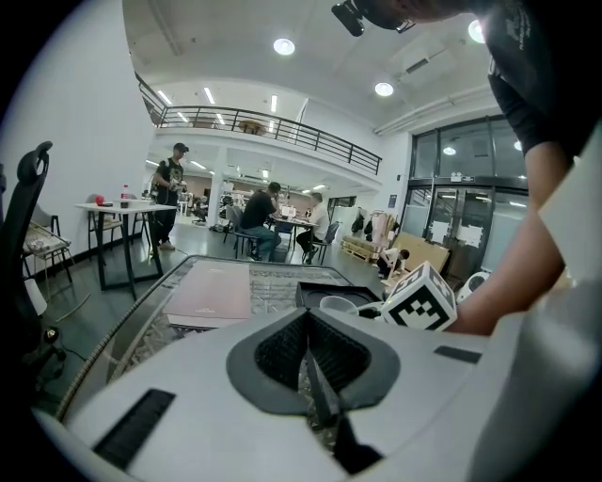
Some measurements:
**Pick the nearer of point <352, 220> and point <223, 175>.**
point <223, 175>

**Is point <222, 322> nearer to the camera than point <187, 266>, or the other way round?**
point <222, 322>

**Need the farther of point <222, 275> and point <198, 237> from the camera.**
point <198, 237>

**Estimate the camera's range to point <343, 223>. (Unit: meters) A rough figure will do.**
5.9

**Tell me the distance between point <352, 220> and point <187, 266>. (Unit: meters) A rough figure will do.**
5.6

